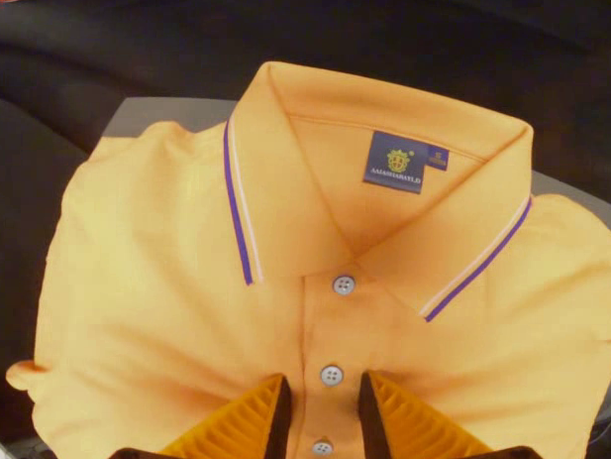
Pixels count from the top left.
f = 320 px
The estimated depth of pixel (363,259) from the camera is 12.8 cm.
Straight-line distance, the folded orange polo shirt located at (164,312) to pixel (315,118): 12.5 cm.
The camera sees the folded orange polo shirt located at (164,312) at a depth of 12.7 cm.
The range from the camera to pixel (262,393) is 10.6 cm.
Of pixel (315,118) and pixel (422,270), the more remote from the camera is pixel (315,118).
